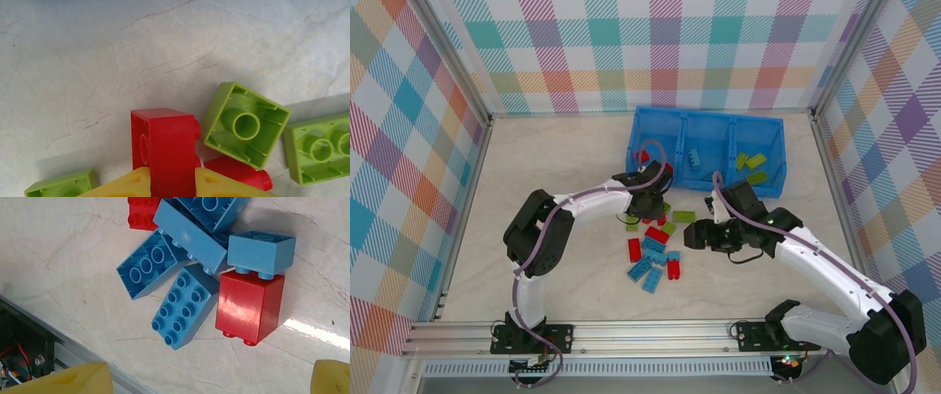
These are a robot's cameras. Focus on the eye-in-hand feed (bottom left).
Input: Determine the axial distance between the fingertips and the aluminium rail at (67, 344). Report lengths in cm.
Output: Approx. 23.1 cm.
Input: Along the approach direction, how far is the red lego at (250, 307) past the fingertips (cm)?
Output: Approx. 9.9 cm.
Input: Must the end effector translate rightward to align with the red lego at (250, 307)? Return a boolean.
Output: True
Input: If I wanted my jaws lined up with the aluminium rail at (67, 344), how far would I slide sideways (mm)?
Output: 166 mm left.
